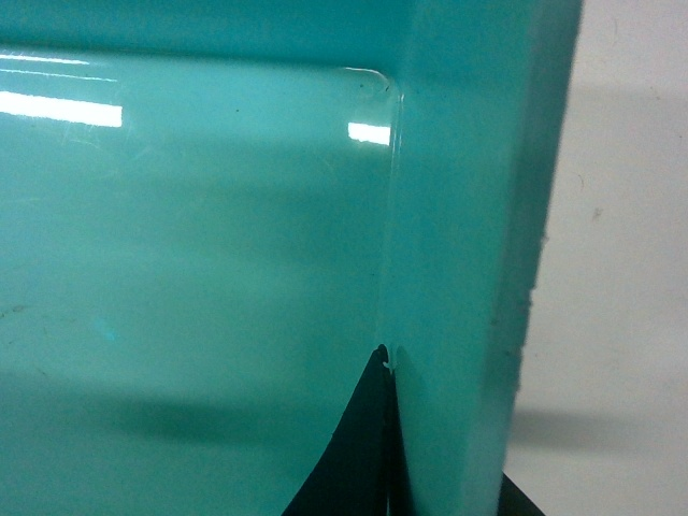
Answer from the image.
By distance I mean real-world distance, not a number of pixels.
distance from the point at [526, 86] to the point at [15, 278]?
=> Roughly 16.7 centimeters.
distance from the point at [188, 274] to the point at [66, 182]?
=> Roughly 4.9 centimeters.
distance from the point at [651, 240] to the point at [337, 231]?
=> Roughly 10.0 centimeters.
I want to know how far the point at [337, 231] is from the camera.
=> 13.8 centimeters.
